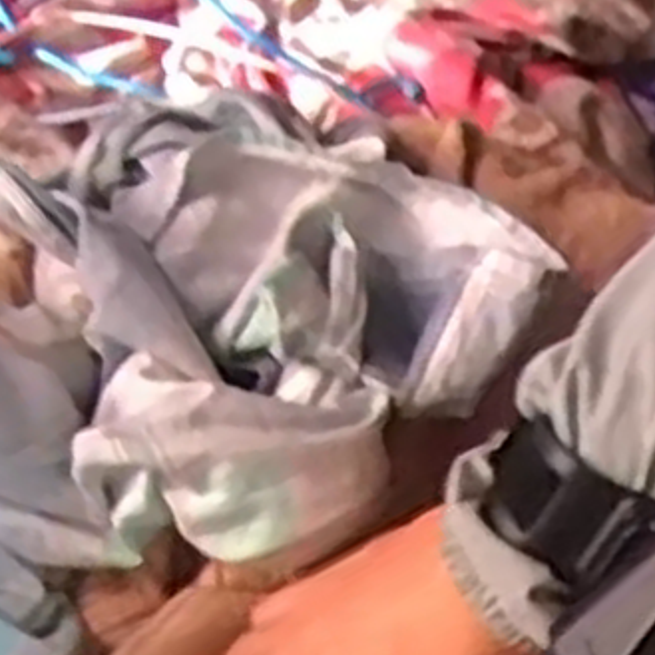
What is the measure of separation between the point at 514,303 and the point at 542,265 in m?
0.02

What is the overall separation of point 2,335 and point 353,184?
152 millimetres

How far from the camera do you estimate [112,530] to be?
575 mm

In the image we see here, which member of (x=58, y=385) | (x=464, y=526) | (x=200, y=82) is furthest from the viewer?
(x=200, y=82)

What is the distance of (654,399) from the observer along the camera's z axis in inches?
16.73

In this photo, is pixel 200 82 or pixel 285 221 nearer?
pixel 285 221

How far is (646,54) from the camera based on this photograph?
2.917ft

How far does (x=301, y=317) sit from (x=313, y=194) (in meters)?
0.08

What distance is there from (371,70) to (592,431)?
40.8cm

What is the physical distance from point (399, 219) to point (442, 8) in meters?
0.25

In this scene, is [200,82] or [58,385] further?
[200,82]

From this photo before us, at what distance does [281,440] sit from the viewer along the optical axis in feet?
1.75

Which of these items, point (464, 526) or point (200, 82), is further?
point (200, 82)

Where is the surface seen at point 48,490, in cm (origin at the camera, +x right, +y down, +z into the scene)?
(-10.8, 6.3, 57.5)

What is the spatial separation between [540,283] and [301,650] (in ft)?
0.52

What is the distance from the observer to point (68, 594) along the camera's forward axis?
607 mm

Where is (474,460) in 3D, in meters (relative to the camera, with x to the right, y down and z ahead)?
(0.045, 0.041, 0.471)

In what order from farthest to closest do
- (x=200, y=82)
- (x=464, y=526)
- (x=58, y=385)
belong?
(x=200, y=82) > (x=58, y=385) > (x=464, y=526)

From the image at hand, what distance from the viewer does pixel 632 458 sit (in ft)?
1.42

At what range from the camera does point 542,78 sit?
837mm

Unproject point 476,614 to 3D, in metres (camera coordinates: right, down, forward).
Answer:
(0.046, 0.089, 0.469)

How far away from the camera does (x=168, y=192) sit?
1.989 ft

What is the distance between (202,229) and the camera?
0.60 meters
